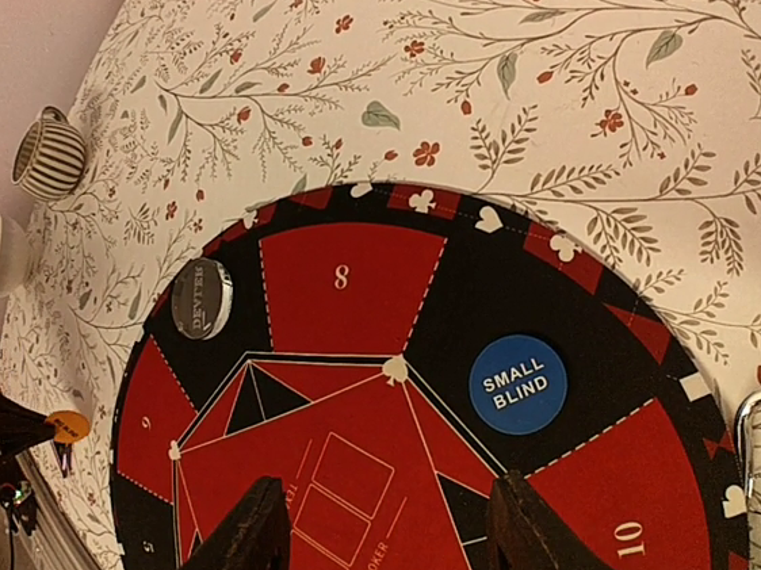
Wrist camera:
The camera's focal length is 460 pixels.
Moving at the same steady speed straight from the camera, which could the gripper reach last, the orange disc seen at x=73, y=425 or the blue disc seen at x=519, y=383?
Answer: the orange disc
To bring the camera into contact with one of the blue disc seen at x=519, y=383 or the orange disc seen at x=73, y=425, which needs more travel?
Answer: the orange disc
If a caption for this image read 'the blue disc seen at x=519, y=383 is on the left, the orange disc seen at x=73, y=425 is on the right', would the caption contain an error?
Answer: yes
